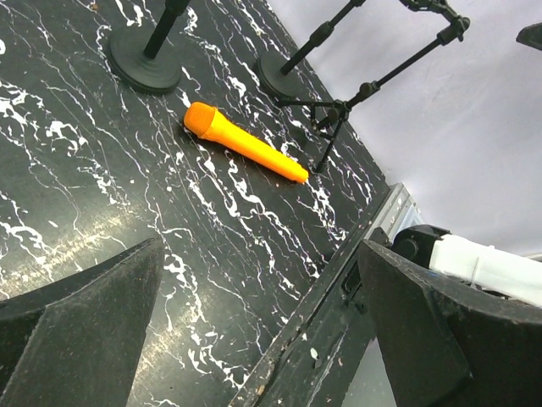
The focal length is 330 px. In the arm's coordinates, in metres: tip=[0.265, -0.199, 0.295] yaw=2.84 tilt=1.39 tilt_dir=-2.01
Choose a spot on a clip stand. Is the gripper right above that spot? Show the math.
Clip stand: pixel (146, 63)
Where the gripper would land: (104, 317)
Offset right in the picture ≈ -0.023 m, ignoring height (the point only appears right of the landing spot because of the viewpoint)
Offset up in the picture ≈ 0.340 m
Picture right, in the arm's axes = (cos(yaw), sin(yaw)) = (cos(2.84), sin(2.84)) = (-0.955, 0.297)
Picture up, in the arm's axes = (-sin(yaw), cos(yaw)) = (-0.297, -0.955)
Move = offset right × picture right + offset up × picture up = -0.023 × (-0.955, 0.297) + 0.340 × (-0.297, -0.955) = (-0.079, -0.332) m
Goal = tip + move = (0.265, -0.199) + (-0.079, -0.332) = (0.186, -0.531) m
Distance to move = √((-0.079)² + (-0.332)²) = 0.341 m
Lined up (within 0.02 m)? 0.341 ≥ 0.02, so no
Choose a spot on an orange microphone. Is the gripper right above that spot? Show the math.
Orange microphone: pixel (204, 120)
Where the gripper would land: (104, 317)
Offset right in the picture ≈ 0.067 m
Offset up in the picture ≈ 0.267 m
Picture right, in the arm's axes = (cos(yaw), sin(yaw)) = (cos(2.84), sin(2.84)) = (-0.955, 0.297)
Picture up, in the arm's axes = (-sin(yaw), cos(yaw)) = (-0.297, -0.955)
Move = offset right × picture right + offset up × picture up = 0.067 × (-0.955, 0.297) + 0.267 × (-0.297, -0.955) = (-0.143, -0.235) m
Goal = tip + move = (0.265, -0.199) + (-0.143, -0.235) = (0.122, -0.434) m
Distance to move = √((-0.143)² + (-0.235)²) = 0.275 m
Lined up (within 0.02 m)? 0.275 ≥ 0.02, so no
